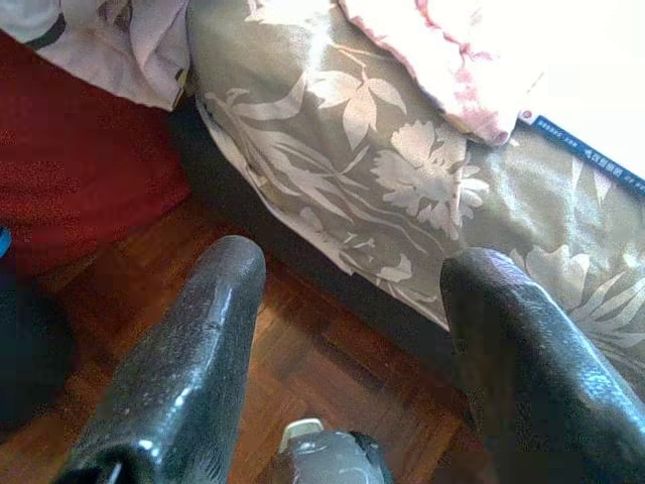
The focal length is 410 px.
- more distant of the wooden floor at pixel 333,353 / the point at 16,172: the wooden floor at pixel 333,353
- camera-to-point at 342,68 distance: 34.5 cm
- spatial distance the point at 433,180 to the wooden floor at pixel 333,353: 40.2 cm
